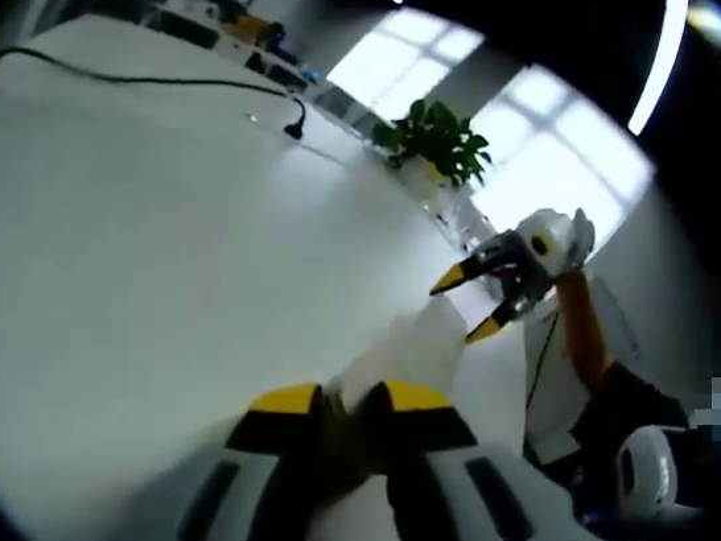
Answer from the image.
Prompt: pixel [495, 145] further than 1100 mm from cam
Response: Yes

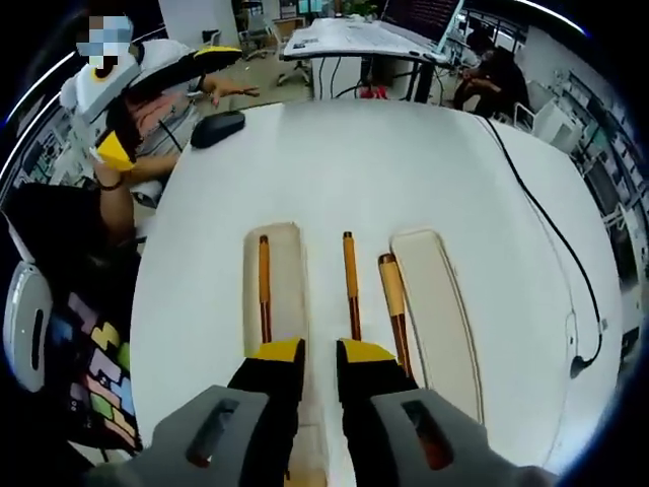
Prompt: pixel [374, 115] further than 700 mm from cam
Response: No

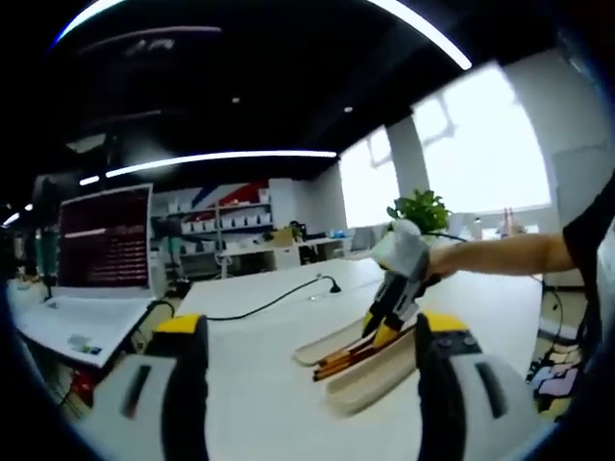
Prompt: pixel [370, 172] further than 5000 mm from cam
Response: No

